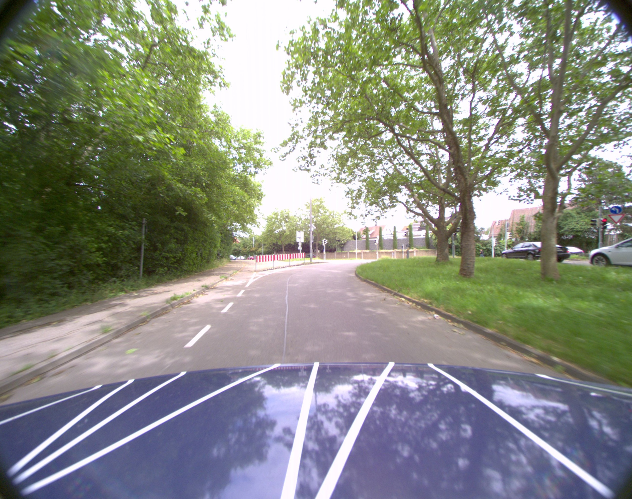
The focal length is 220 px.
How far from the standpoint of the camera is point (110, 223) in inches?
286

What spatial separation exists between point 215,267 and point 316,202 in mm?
26545

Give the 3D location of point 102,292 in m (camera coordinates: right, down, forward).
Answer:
(-6.93, 1.32, 7.16)

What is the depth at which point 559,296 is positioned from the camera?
5811 millimetres

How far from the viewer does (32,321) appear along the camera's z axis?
4.63 m

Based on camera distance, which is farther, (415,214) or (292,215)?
(292,215)

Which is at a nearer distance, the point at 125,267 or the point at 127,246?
the point at 127,246

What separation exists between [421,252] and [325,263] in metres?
30.7

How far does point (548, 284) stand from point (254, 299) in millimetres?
9669

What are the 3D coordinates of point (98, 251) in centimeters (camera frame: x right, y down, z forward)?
(-705, -3, 715)

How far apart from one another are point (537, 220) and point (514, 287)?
345cm

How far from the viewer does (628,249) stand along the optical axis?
9455 millimetres

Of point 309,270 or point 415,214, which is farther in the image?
point 415,214

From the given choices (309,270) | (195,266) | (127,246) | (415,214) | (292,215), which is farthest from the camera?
(292,215)

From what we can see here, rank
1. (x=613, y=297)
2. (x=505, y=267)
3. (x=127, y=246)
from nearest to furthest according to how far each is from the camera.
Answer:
(x=613, y=297) < (x=127, y=246) < (x=505, y=267)

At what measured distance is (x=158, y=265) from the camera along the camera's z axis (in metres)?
10.2

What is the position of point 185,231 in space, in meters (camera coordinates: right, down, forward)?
(-7.30, -1.12, 12.30)

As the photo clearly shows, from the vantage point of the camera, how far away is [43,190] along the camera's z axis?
585 cm

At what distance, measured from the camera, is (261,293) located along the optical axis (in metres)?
8.53

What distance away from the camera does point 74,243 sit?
6315 mm

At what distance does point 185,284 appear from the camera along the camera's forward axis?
10.1 m

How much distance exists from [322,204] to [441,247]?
34.4m

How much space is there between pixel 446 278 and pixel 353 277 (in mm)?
4495
